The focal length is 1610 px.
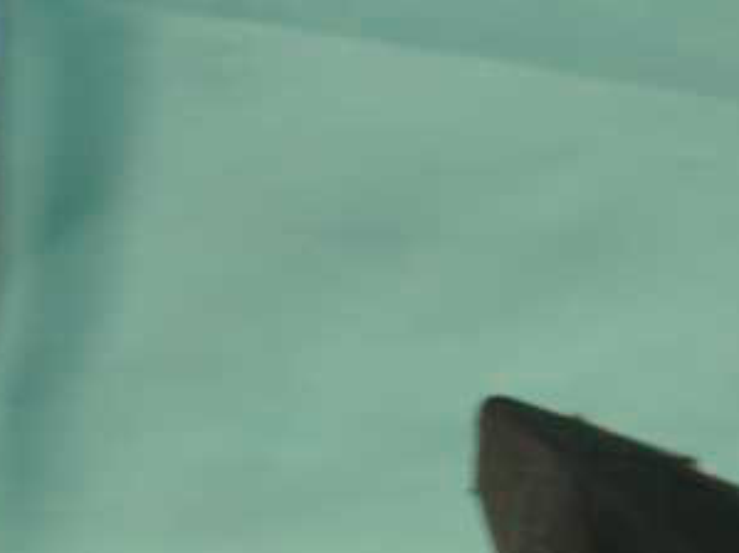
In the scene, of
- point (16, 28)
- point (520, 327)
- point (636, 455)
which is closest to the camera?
point (636, 455)

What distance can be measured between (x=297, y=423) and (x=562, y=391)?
6.7 cm

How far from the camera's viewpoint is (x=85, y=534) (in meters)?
0.417

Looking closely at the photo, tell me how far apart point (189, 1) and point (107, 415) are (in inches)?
4.25

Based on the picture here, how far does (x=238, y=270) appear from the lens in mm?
389

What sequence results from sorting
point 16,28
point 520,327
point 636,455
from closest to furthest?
point 636,455
point 16,28
point 520,327

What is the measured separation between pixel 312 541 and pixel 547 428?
288 mm

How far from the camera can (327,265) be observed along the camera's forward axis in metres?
0.391

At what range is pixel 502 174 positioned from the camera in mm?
385

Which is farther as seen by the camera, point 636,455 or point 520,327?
point 520,327

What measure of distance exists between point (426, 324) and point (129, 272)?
74mm

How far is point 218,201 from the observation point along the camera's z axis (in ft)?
1.252

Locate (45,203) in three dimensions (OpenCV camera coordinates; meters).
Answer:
(-0.077, -0.018, 0.378)

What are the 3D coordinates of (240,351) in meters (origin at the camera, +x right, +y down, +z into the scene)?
(-0.032, 0.019, 0.398)

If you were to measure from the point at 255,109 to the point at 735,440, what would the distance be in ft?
0.495

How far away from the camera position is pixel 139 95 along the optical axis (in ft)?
1.213

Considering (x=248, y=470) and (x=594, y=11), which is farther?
(x=248, y=470)

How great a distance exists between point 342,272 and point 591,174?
0.206 feet

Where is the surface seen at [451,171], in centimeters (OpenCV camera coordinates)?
(1.9, -2.4, 38.4)

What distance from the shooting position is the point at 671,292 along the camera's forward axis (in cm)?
40.1

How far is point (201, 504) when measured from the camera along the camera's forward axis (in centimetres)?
41.5

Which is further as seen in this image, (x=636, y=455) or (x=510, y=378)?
(x=510, y=378)

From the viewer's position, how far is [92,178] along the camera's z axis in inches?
14.82
